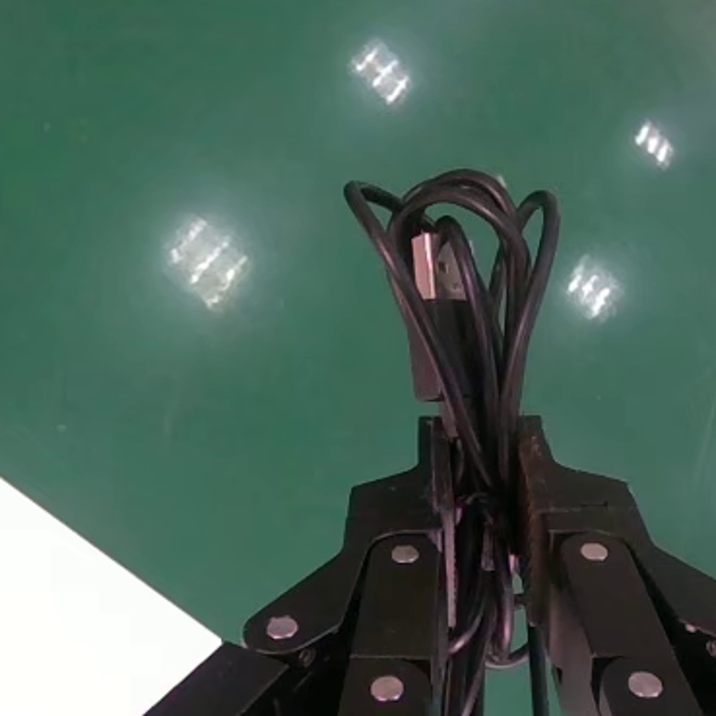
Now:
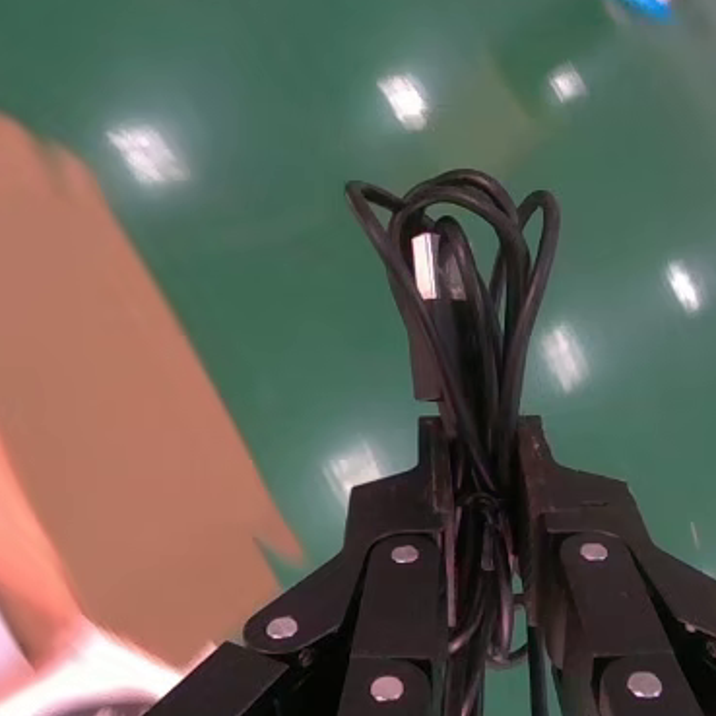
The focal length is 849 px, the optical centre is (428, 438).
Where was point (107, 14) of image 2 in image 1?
out of view
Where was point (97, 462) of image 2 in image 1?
out of view
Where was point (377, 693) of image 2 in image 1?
on the gripper
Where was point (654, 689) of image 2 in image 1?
on the gripper
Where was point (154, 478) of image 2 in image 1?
out of view
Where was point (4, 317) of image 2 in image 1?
out of view
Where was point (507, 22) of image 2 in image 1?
out of view
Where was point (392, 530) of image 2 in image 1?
on the gripper
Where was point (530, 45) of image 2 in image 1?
out of view
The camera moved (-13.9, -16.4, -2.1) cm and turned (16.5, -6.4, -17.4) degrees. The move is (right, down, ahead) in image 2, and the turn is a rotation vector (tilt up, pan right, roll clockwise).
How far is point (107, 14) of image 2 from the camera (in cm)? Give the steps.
Same point in image 1: out of view, so can't triangulate
Estimated depth ~ 51.7 cm
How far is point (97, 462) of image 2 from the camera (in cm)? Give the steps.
Same point in image 1: out of view, so can't triangulate
Estimated depth ~ 40.2 cm
